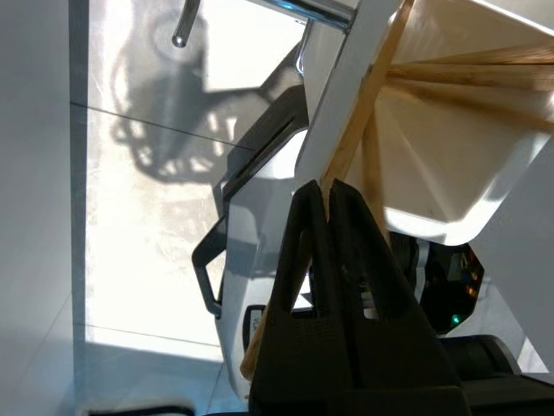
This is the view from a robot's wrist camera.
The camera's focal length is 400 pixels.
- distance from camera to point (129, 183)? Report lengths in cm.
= 81.4
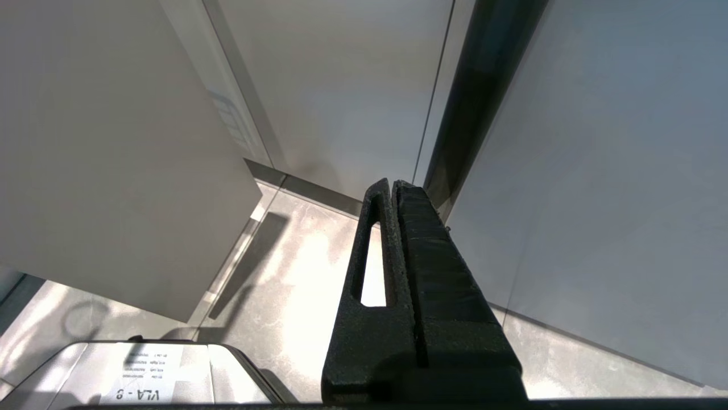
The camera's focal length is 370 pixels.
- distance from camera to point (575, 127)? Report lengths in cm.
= 31.3
